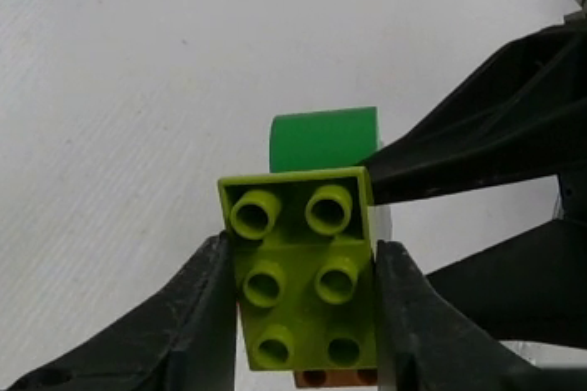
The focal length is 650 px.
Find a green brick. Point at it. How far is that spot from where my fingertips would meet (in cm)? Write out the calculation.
Where the fingertips would meet: at (308, 253), depth ≈ 14.9 cm
Green brick: at (301, 230), depth ≈ 14.4 cm
Forward = object depth - fingertip depth = 14.4 - 14.9 = -0.5 cm
Right of the fingertips ≈ -0.1 cm
Down from the fingertips ≈ -0.6 cm
Straight-line distance = √(forward² + right² + down²) = √((-0.5)² + (-0.1)² + (-0.6)²) = 0.8 cm
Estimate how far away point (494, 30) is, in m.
0.61
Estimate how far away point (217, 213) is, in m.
0.40
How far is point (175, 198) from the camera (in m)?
0.38
